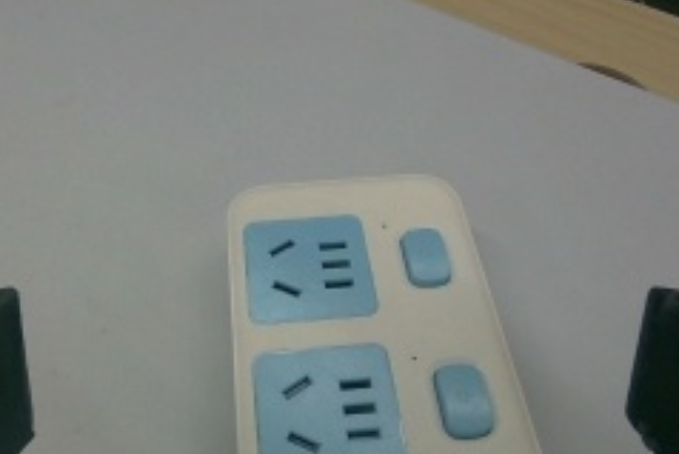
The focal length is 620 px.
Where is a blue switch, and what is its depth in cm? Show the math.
Position in the image: (463, 401)
Opposite edges: (458, 366), (472, 439)
Size in pixels = sqrt((472 - 458)^2 + (439 - 366)^2) = 74 px
Physical size: about 1.8 cm
Distance = focal length * physical size / size in pixels = 620 * 1.8 / 74 = 15.1 cm
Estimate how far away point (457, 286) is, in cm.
16.9
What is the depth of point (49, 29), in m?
0.288
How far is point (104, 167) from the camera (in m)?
0.237
